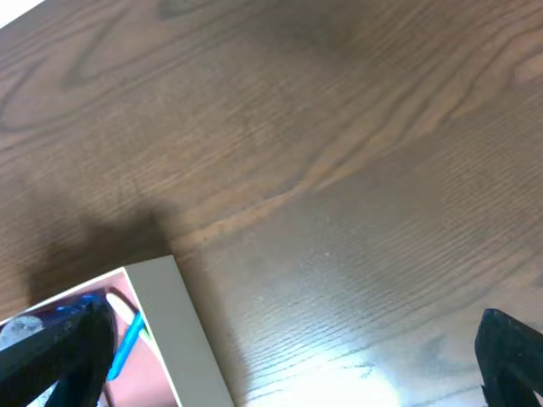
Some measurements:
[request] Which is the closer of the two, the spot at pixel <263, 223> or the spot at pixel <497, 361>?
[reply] spot at pixel <497, 361>
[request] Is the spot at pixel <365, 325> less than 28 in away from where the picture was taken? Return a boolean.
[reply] true
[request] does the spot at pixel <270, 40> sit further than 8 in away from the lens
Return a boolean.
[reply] true
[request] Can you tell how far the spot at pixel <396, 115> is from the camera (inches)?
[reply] 14.2
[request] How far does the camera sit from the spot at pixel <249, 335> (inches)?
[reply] 15.1
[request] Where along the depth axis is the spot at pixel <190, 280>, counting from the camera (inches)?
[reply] 15.7
